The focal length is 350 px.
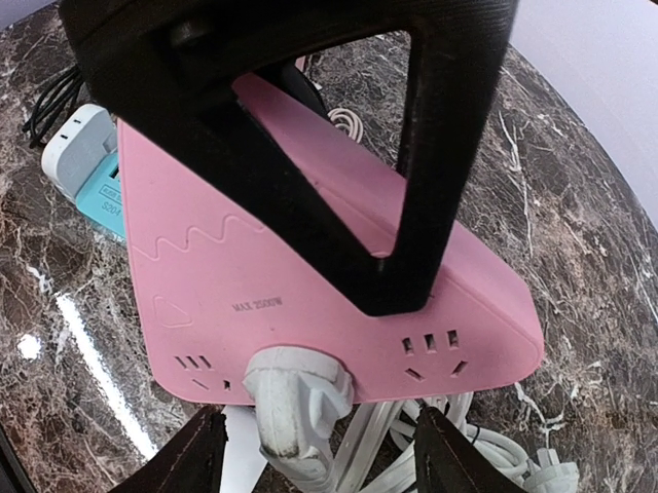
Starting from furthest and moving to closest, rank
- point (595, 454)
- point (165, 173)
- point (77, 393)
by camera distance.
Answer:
1. point (595, 454)
2. point (77, 393)
3. point (165, 173)

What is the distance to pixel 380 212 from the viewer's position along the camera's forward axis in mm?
70

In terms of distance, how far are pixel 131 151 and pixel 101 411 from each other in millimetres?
186

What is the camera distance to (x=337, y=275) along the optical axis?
73 mm

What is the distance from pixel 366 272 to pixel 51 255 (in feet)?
0.779

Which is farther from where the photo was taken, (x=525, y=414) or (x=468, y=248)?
(x=525, y=414)

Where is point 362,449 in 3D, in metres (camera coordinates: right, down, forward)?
(0.021, 0.097, 0.150)

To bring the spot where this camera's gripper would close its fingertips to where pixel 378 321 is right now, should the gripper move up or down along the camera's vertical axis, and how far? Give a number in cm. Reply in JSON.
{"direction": "up", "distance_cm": 3.3}

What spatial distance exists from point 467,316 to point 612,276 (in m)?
0.355

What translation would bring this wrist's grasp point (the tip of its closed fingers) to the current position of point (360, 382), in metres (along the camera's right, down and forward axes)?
(0.012, -0.011, 0.008)

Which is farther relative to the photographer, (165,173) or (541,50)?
(541,50)

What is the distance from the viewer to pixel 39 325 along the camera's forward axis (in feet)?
0.599

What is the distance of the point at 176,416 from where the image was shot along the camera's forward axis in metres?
0.184

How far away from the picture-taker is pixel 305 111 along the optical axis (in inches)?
3.15

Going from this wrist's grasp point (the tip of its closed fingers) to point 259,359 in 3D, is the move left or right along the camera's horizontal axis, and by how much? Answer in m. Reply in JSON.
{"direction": "left", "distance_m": 0.018}

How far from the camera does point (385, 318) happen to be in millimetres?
86

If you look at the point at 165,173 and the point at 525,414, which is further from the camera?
the point at 525,414

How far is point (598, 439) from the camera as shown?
0.225 m

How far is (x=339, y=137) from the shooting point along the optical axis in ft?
0.263

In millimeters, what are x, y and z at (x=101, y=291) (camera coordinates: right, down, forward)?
(-144, 29, 201)

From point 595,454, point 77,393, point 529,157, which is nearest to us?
point 77,393

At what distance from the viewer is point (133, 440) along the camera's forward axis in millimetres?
173

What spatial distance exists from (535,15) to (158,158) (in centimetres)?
56.5

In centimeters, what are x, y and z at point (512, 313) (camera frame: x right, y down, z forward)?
(5.0, 1.7, 8.1)

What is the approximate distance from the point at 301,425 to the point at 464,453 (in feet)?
0.142

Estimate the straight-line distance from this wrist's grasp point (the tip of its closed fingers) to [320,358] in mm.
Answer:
21
